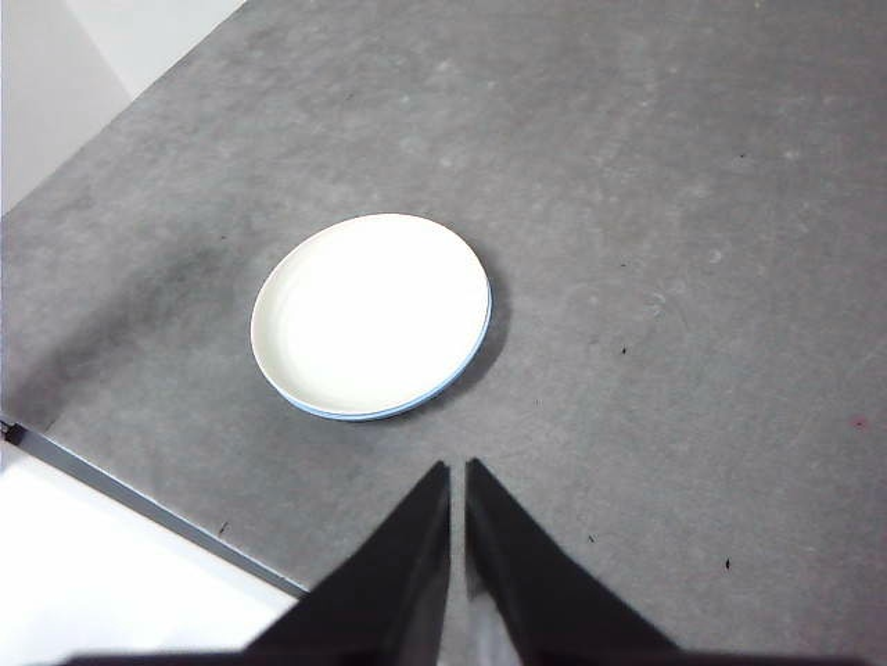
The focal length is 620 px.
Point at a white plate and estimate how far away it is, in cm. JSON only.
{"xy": [370, 315], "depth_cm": 54.3}
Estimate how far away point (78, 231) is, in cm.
72.0
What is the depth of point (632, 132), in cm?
62.1
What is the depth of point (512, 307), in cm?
52.8
